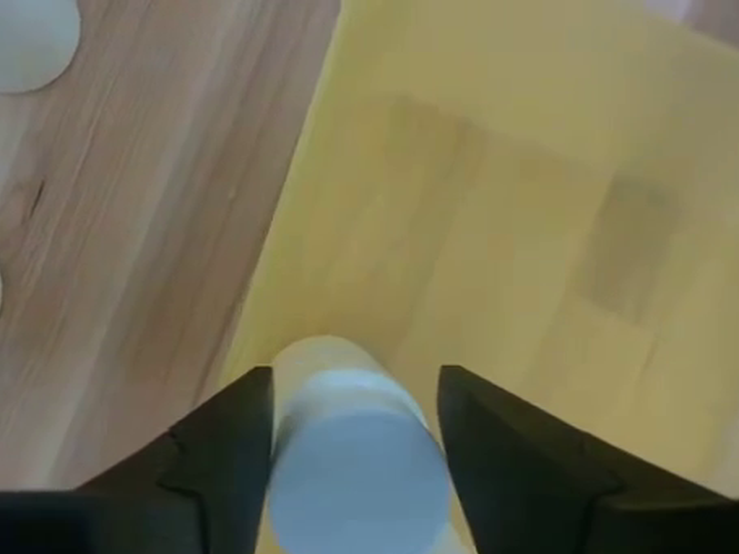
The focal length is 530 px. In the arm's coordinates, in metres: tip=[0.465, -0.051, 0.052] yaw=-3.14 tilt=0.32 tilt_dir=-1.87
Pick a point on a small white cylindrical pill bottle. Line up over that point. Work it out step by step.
Small white cylindrical pill bottle: pixel (351, 463)
Spot straight below the gripper: (359, 385)
Offset right in the image ~ -0.004 m
Offset up in the image ~ -0.010 m
Image right, in the arm's axes = (cos(yaw), sin(yaw)) = (cos(-3.14), sin(-3.14)) = (-1.000, -0.002)
Image up, in the arm's axes = (-sin(yaw), cos(yaw)) = (0.002, -1.000)
Move = offset right * image right + offset up * image up = -0.004 * (-1.000, -0.002) + (-0.010) * (0.002, -1.000) = (0.004, 0.010) m
New position = tip + move = (0.465, -0.051) + (0.004, 0.010) = (0.469, -0.041) m
Length of the move = sqrt(0.004**2 + 0.010**2) = 0.011 m
Lined up to begin with (within 0.02 m)? 0.011 < 0.02, so yes
